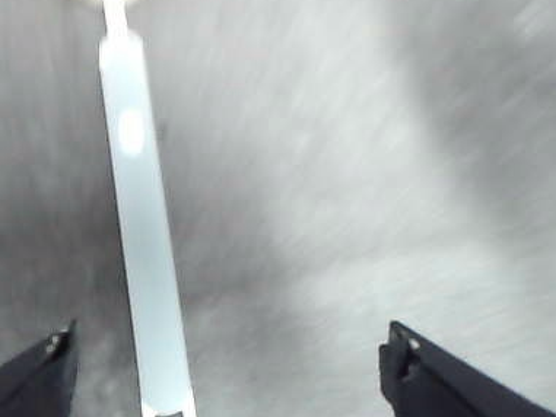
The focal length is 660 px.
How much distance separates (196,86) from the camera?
307mm

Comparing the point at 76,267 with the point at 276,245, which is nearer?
the point at 76,267

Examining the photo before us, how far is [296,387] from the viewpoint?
266 mm

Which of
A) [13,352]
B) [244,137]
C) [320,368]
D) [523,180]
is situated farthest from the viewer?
[523,180]

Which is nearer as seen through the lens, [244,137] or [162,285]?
[162,285]

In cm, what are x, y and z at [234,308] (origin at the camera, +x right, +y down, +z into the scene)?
(-1.8, 4.1, 27.0)

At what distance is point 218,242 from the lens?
280mm

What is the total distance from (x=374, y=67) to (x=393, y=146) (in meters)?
0.045

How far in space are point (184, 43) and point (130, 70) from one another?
0.050m

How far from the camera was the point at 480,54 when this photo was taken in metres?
0.367

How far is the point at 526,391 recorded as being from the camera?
0.973 feet

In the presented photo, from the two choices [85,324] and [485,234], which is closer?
[85,324]

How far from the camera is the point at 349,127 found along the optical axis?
324 mm

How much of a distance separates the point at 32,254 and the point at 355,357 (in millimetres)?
138

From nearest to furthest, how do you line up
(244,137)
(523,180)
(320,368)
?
1. (320,368)
2. (244,137)
3. (523,180)

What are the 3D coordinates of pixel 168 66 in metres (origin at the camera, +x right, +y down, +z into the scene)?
(-0.051, -0.067, 0.307)

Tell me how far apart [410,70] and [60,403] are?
0.278 metres

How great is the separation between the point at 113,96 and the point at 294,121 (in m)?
0.089

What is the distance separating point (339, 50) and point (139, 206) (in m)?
0.145

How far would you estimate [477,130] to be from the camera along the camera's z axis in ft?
1.136

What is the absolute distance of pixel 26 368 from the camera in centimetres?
10.7

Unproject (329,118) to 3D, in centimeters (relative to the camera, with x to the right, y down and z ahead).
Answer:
(2.5, -4.3, 32.2)

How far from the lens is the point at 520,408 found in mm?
97
